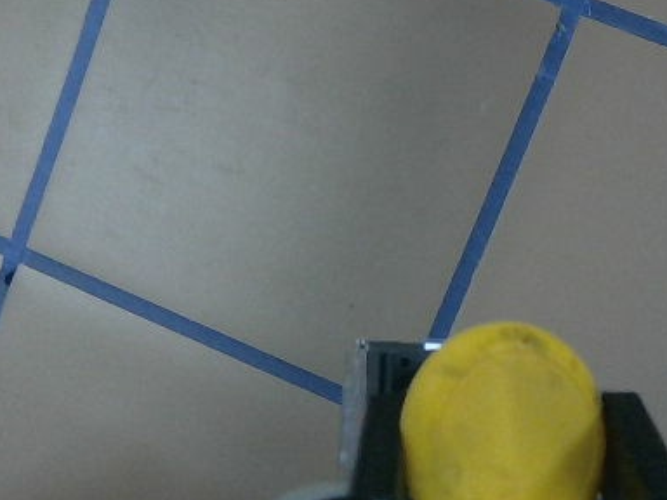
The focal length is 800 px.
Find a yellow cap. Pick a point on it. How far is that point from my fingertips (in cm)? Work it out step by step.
Where the fingertips would meet: at (503, 451), depth ≈ 16.0 cm
Yellow cap: at (502, 436), depth ≈ 13.8 cm
Forward = object depth - fingertip depth = 13.8 - 16.0 = -2.2 cm
Right of the fingertips ≈ -0.2 cm
Down from the fingertips ≈ -1.1 cm
Straight-line distance = sqrt(forward^2 + right^2 + down^2) = sqrt((-2.2)^2 + (-0.2)^2 + (-1.1)^2) = 2.5 cm
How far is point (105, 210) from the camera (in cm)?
45.0
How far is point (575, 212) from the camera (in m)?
0.42
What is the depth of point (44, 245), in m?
0.46
